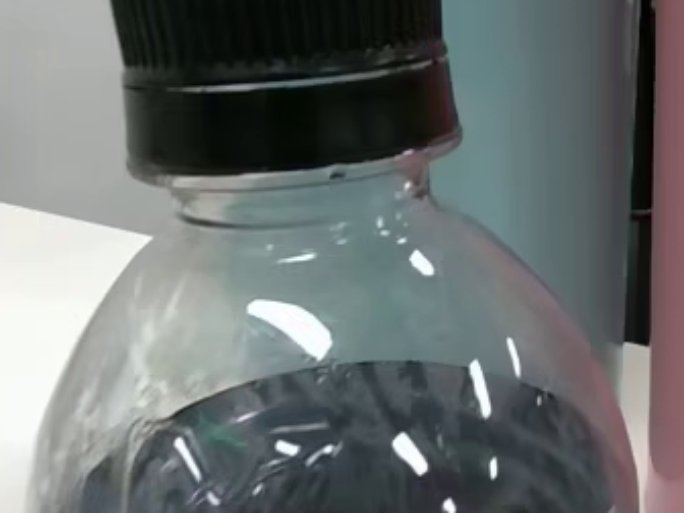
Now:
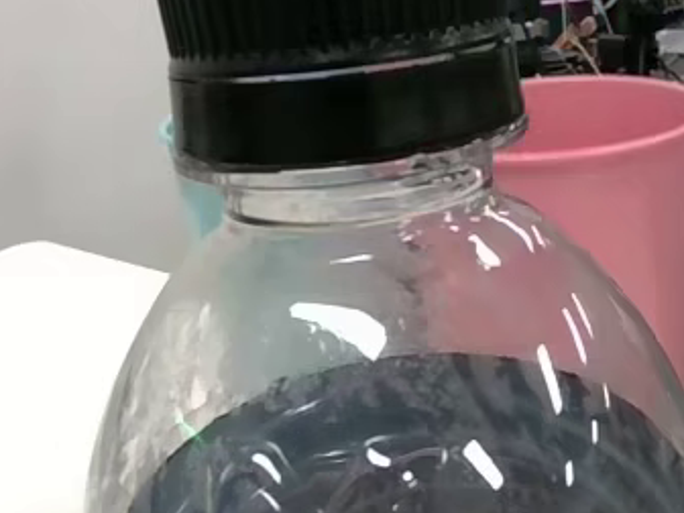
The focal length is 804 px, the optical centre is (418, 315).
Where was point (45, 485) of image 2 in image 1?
out of view
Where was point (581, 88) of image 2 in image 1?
out of view
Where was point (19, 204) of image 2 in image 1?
out of view
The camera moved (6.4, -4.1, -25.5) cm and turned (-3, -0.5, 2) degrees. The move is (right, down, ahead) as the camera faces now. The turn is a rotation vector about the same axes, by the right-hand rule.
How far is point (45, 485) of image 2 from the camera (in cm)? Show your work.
Same point in image 1: out of view, so can't triangulate
Depth ≈ 54.1 cm
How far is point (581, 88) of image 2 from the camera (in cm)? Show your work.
Same point in image 1: out of view, so can't triangulate
Depth ≈ 47.7 cm
